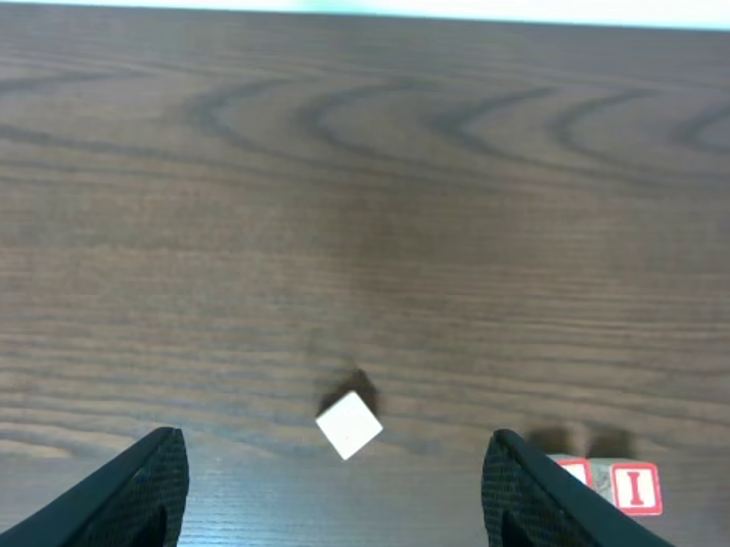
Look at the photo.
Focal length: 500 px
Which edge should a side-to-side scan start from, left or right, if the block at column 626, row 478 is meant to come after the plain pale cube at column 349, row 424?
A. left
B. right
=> A.
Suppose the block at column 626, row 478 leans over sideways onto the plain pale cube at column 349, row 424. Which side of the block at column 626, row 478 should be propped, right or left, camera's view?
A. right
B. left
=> B.
